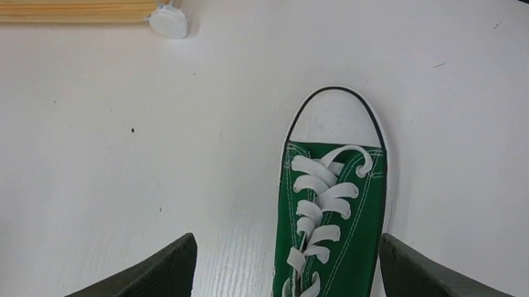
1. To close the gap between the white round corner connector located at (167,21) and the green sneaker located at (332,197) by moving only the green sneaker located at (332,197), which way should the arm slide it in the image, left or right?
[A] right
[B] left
B
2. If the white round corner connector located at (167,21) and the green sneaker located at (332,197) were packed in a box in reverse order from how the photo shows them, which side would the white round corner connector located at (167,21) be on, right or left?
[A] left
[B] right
B
